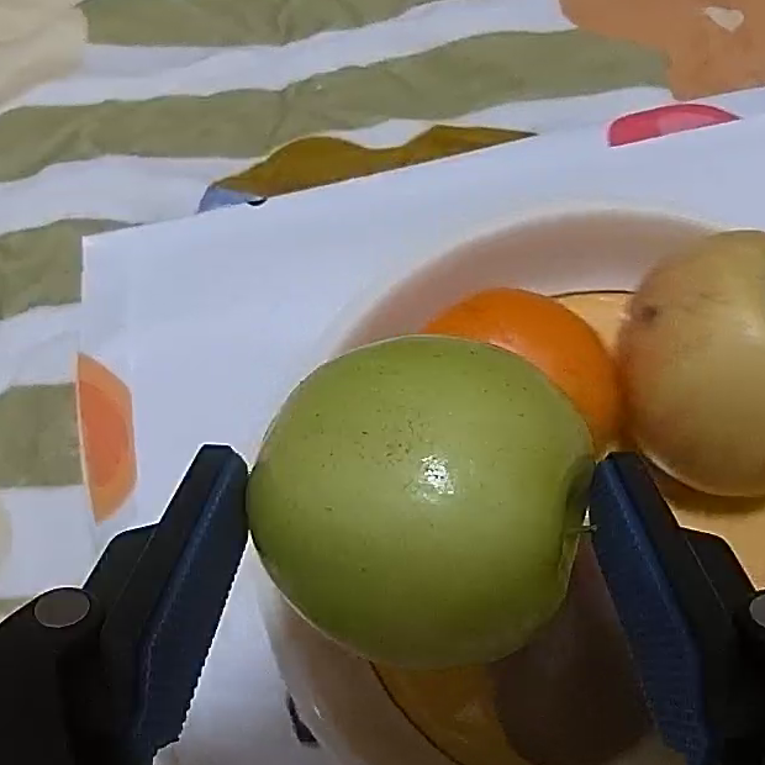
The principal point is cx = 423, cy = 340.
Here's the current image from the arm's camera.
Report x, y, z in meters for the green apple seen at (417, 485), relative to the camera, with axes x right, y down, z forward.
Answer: [0.000, 0.029, 0.100]
